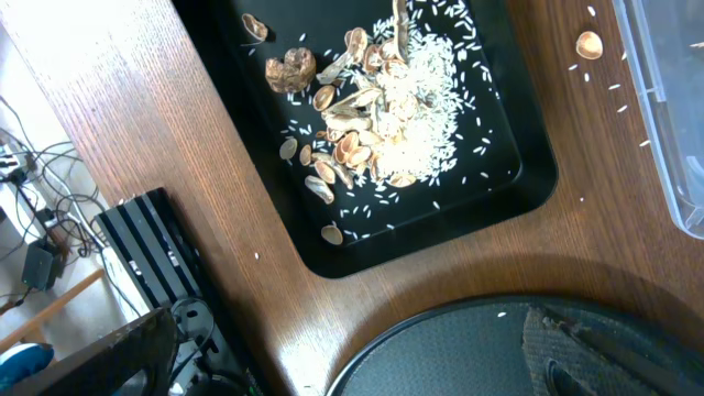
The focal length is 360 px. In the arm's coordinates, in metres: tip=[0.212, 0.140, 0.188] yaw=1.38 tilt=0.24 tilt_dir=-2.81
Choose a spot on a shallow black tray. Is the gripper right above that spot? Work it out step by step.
Shallow black tray: pixel (482, 201)
Spot straight below the gripper: (382, 181)
Offset right in the image ≈ 0.078 m
Offset up in the image ≈ -0.013 m
Image right, in the arm's axes = (cos(yaw), sin(yaw)) = (cos(1.38), sin(1.38)) = (0.190, 0.982)
Image up, in the arm's axes = (-sin(yaw), cos(yaw)) = (-0.982, 0.190)
Move = offset right × image right + offset up × image up = 0.078 × (0.190, 0.982) + (-0.013) × (-0.982, 0.190) = (0.028, 0.074) m
Target = tip + move = (0.212, 0.140) + (0.028, 0.074) = (0.240, 0.214) m
Length of the move = √(0.028² + 0.074²) = 0.079 m
Lined up (within 0.02 m)? 0.079 ≥ 0.02, so no
